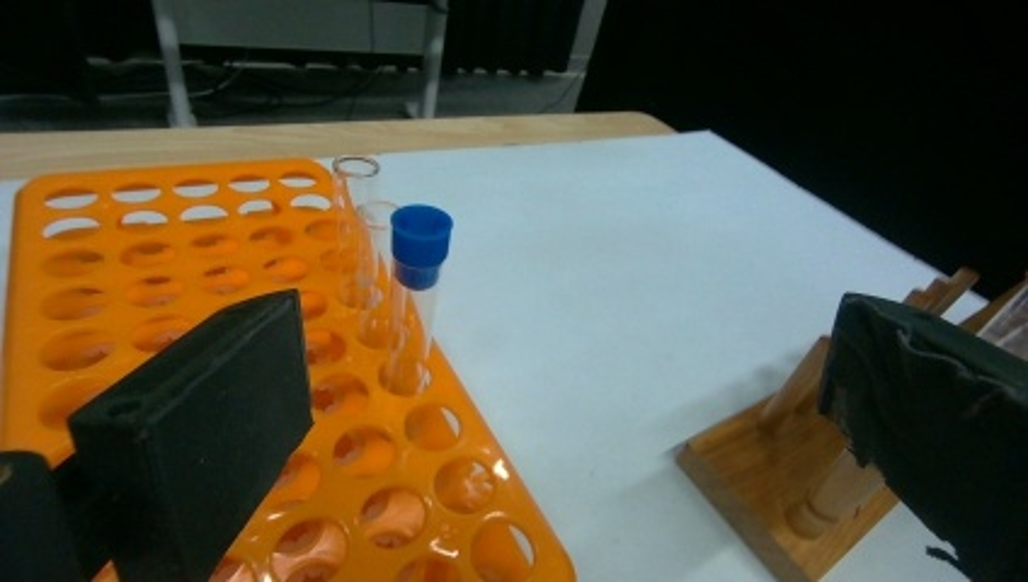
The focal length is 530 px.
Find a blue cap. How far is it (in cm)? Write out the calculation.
Pixel: (423, 224)
Endpoints: (421, 207), (421, 289)
Size in the image = 289 - 207 = 82 px
Physical size ≈ 2.3 cm
Depth = focal length · physical size / size in the image = 530 · 2.3 / 82 = 14.9 cm
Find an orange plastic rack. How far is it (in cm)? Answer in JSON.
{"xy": [398, 503], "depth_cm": 15.2}
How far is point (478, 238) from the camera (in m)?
0.341
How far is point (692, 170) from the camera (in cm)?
51.0
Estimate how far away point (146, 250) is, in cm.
20.5
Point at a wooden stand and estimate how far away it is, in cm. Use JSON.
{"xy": [769, 464], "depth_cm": 23.2}
